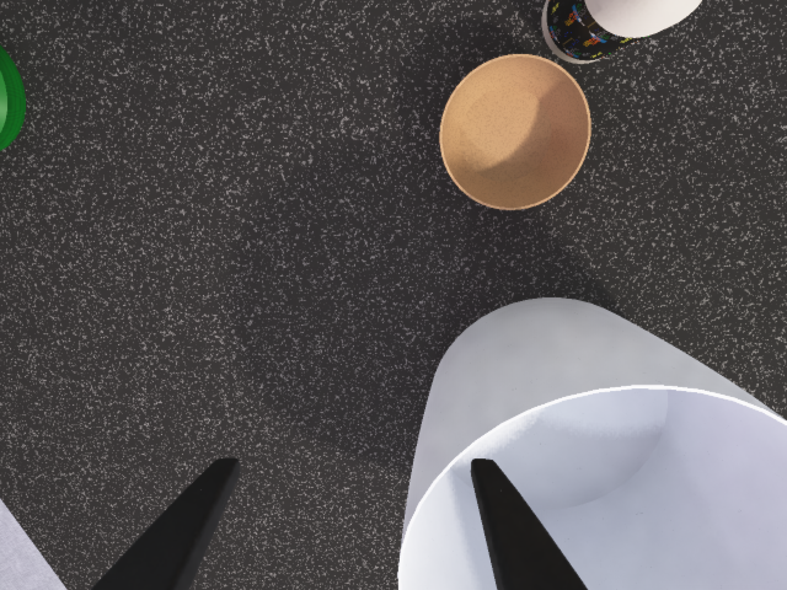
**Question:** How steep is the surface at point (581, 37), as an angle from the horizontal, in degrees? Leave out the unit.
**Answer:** 90

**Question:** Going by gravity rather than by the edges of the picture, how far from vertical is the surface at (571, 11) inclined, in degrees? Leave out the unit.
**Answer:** 0

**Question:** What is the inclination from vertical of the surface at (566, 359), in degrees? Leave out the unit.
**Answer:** 3

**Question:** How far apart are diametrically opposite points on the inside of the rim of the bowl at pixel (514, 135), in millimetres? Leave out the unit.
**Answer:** 87

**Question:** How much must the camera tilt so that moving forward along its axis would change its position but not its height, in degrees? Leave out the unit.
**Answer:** 73

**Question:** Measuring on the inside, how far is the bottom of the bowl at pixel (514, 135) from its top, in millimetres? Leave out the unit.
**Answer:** 39

